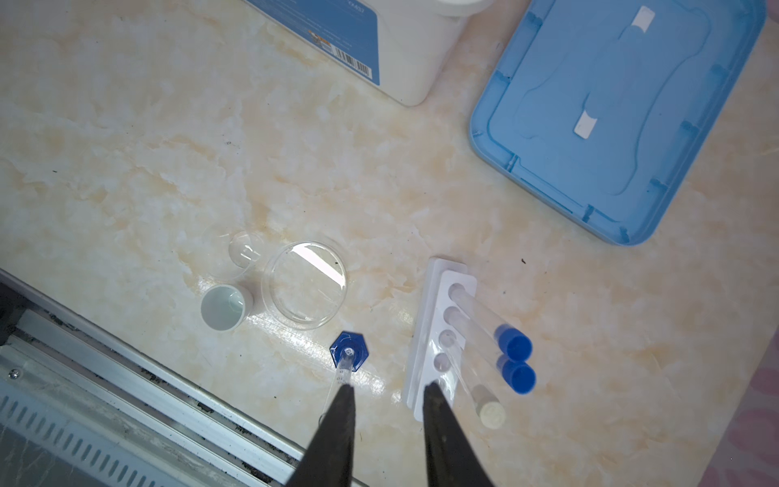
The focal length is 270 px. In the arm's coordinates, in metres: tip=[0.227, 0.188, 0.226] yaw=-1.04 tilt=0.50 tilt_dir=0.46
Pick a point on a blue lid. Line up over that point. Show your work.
Blue lid: at (604, 97)
Where the gripper would land: (377, 296)
Gap right in the image ≈ 0.267 m
Gap up in the image ≈ 0.216 m
Image right, in the arm's axes = (cos(yaw), sin(yaw)) = (cos(-1.04), sin(-1.04)) = (0.506, -0.862)
Image up, in the arm's axes = (-sin(yaw), cos(yaw)) = (0.862, 0.506)
Move = gap right × image right + gap up × image up = 0.267 × (0.506, -0.862) + 0.216 × (0.862, 0.506) = (0.321, -0.121) m
New position = tip + move = (0.227, 0.188) + (0.321, -0.121) = (0.548, 0.067) m
Distance to move = √(0.321² + (-0.121)²) = 0.343 m
Lined up to begin with (within 0.02 m)? 0.343 ≥ 0.02, so no
